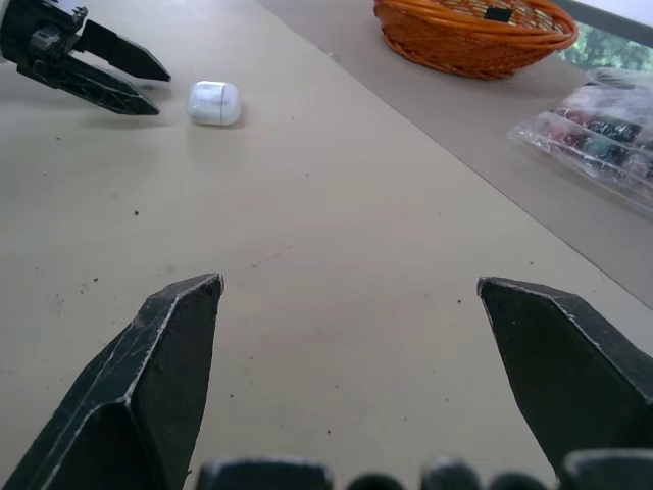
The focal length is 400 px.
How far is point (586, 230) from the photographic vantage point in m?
0.31

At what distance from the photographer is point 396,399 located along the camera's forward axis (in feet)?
0.61

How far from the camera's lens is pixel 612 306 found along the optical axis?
0.26m

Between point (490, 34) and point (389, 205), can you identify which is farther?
point (490, 34)

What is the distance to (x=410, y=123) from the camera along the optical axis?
0.39 meters

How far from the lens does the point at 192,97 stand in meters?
0.32

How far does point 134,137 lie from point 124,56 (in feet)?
0.29

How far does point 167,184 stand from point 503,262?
23.6 cm

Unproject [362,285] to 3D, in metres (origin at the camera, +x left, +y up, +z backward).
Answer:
(-0.020, -0.024, -0.234)

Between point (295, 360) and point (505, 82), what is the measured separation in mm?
466

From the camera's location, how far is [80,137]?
29.0cm

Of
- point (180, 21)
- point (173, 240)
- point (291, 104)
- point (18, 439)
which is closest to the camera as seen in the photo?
point (18, 439)

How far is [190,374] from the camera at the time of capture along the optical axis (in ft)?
0.26

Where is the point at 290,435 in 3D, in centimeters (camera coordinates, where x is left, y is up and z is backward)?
(1.6, -8.2, -16.9)

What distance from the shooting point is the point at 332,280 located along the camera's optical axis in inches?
9.16

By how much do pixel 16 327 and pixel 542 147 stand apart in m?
0.41

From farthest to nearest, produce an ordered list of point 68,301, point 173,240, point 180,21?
point 180,21 > point 173,240 > point 68,301

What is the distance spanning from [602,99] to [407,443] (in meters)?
0.40

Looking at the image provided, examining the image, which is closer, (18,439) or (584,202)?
(18,439)

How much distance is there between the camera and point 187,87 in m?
0.36

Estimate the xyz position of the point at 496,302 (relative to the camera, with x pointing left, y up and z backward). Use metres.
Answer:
(-0.040, -0.014, -0.095)

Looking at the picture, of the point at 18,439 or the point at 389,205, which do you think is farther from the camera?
the point at 389,205

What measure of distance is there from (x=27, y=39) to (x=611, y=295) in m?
0.44
